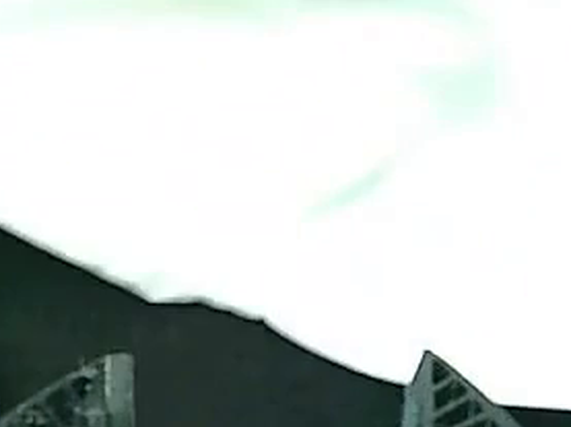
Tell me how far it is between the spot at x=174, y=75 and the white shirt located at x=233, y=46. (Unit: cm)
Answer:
1.7
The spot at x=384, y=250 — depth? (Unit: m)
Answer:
0.250
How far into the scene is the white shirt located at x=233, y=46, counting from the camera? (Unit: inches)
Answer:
9.5
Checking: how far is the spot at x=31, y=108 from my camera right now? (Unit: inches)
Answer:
9.4
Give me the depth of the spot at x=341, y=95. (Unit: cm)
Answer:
24.2
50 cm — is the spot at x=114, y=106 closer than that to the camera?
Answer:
Yep.
